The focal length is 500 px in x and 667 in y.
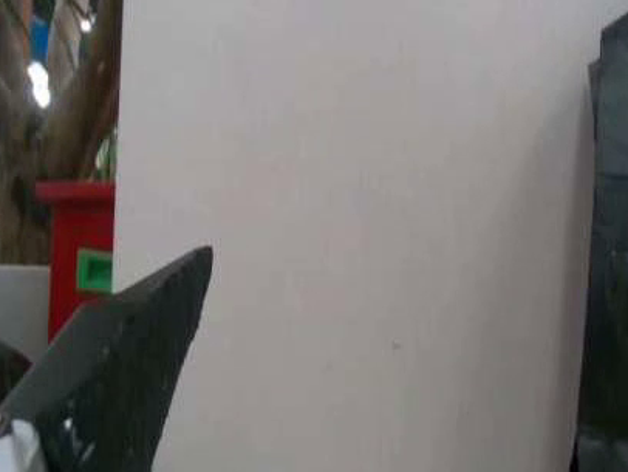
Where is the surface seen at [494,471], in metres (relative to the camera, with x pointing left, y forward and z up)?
(-0.163, 0.433, -0.159)

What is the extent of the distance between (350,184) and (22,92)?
0.669m

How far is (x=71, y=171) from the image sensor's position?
878 millimetres

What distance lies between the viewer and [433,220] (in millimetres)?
444

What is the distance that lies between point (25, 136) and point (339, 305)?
65.6cm

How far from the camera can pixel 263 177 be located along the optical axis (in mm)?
472

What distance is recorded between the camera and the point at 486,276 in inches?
17.14

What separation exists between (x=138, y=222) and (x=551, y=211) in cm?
38.0

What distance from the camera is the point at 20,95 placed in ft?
2.860

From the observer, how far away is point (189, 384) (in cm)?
48.5

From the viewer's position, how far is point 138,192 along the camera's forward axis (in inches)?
19.46

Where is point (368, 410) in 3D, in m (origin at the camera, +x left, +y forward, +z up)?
(-0.051, 0.454, -0.121)

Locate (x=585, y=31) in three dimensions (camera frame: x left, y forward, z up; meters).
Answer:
(-0.237, 0.421, 0.134)

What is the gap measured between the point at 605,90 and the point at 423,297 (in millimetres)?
193

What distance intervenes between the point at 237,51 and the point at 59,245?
1.140 feet

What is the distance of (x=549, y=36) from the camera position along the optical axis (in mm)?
426

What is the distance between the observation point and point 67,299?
2.181ft

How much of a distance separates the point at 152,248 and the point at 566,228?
38.0 centimetres
